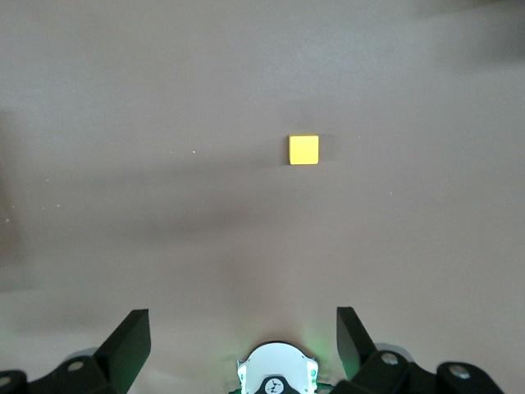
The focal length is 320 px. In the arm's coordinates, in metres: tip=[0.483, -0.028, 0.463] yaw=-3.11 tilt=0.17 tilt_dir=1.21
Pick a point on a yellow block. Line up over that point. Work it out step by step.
Yellow block: at (303, 144)
Where the gripper would land: (272, 163)
Offset right in the image ≈ 0.057 m
Offset up in the image ≈ 0.042 m
Image right, in the arm's axes = (cos(yaw), sin(yaw)) = (cos(-3.11), sin(-3.11)) = (-1.000, -0.032)
Image up, in the arm's axes = (-sin(yaw), cos(yaw)) = (0.032, -1.000)
Move = offset right × image right + offset up × image up = 0.057 × (-1.000, -0.032) + 0.042 × (0.032, -1.000) = (-0.056, -0.044) m
Goal = tip + move = (0.483, -0.028) + (-0.056, -0.044) = (0.427, -0.072) m
Distance to move = √((-0.056)² + (-0.044)²) = 0.071 m
Lined up before moving (within 0.02 m)? 0.071 ≥ 0.02, so no
